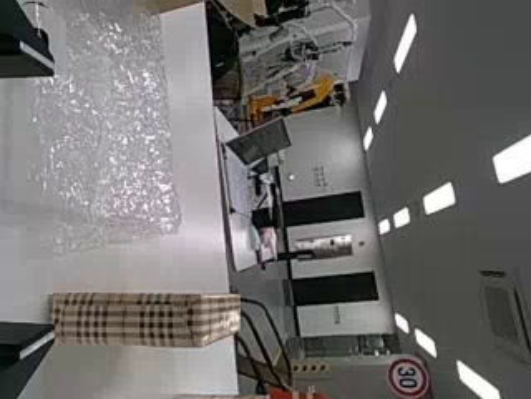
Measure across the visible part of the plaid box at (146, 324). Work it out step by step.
True size ≈ 3.0 cm
Endpoints: (146, 293), (146, 346)
Apparent size = 346 - 293 = 53 px
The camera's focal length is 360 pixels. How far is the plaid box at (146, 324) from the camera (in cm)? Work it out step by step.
Distance from the camera = focal length · true size / apparent size = 360 · 3.0 / 53 = 20.4 cm
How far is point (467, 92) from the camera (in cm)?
380.3
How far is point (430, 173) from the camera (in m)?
5.293
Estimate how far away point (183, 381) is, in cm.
42.6
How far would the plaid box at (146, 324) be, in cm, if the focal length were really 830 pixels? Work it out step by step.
Distance from the camera = focal length · true size / apparent size = 830 · 3.0 / 53 = 47.0 cm
